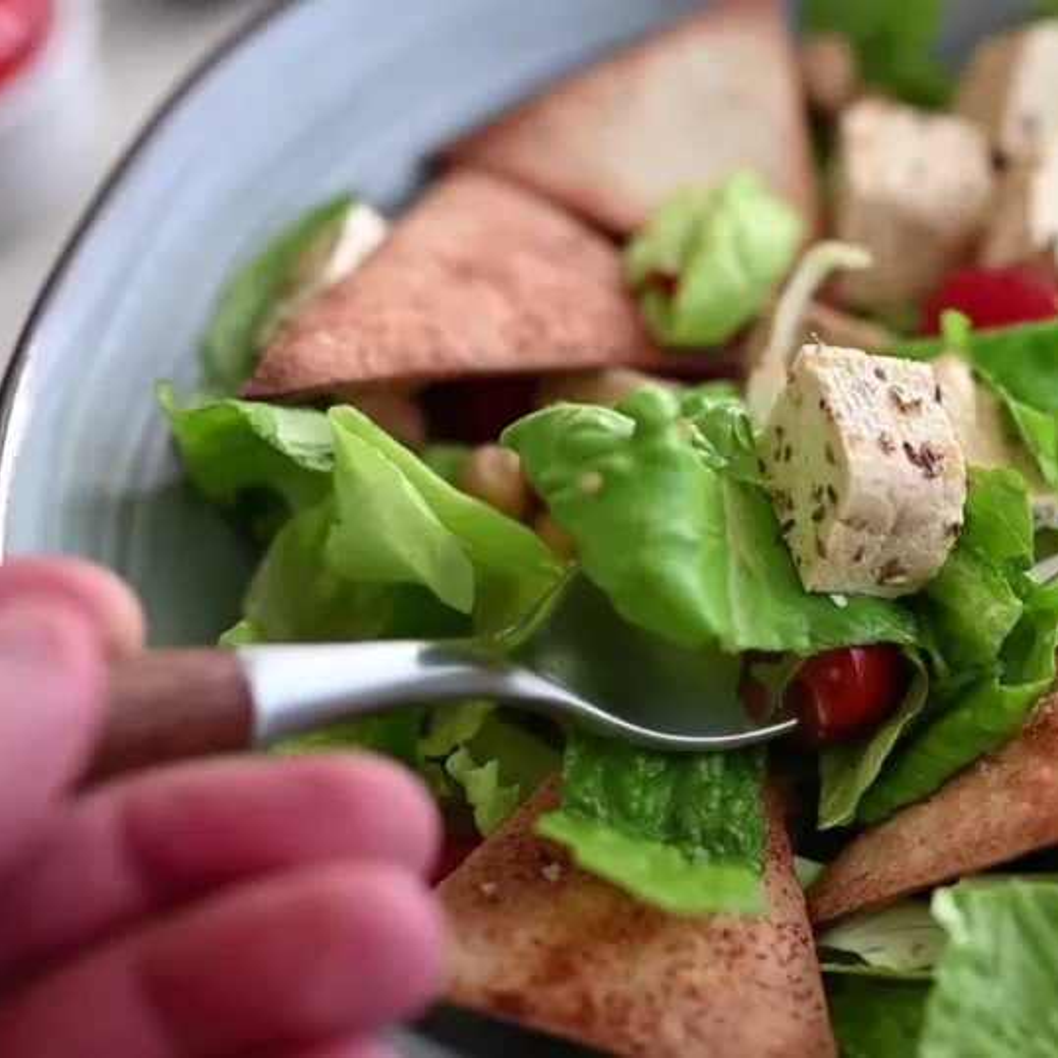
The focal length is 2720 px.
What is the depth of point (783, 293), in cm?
34.4
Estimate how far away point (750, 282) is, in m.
0.34
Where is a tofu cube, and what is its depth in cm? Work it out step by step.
Pixel: (866, 472)
Edge pixels: (840, 349), (887, 596)
Apparent span = √((887 − 840)² + (596 − 349)²) = 251 px
Real span ≈ 2.6 cm
Depth = focal length × real span ÷ apparent span = 2720 × 2.6 ÷ 251 = 28.2 cm
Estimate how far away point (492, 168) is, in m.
0.36
